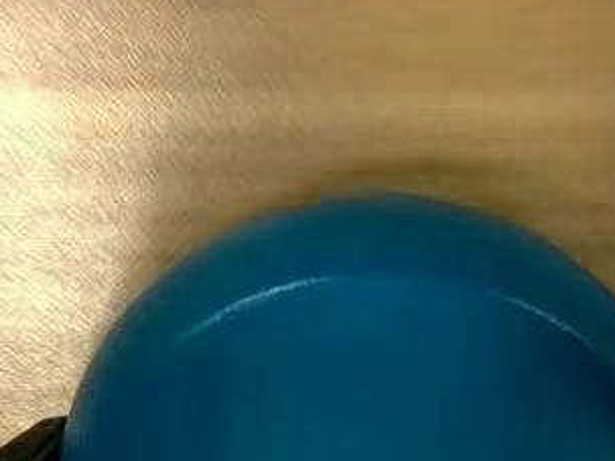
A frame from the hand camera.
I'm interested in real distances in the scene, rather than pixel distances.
[INFO] distance from the spot at [98, 63] to the spot at [191, 287]: 0.029m
[INFO] the spot at [581, 208] distance to camera: 0.090m
[INFO] range to the spot at [228, 187]: 0.093m
[INFO] measured depth of the spot at [191, 287]: 0.080m
[INFO] estimated 3D distance, the spot at [191, 405] to the spot at [74, 208]: 0.030m
